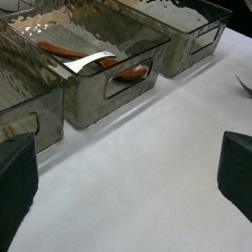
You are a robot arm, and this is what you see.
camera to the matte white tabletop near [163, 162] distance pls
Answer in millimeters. 274 millimeters
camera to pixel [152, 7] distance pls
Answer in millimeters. 519 millimeters
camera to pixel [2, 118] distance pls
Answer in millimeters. 186 millimeters
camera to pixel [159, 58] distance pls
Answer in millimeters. 319 millimeters
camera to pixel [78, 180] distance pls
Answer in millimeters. 239 millimeters
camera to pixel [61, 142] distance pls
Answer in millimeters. 269 millimeters
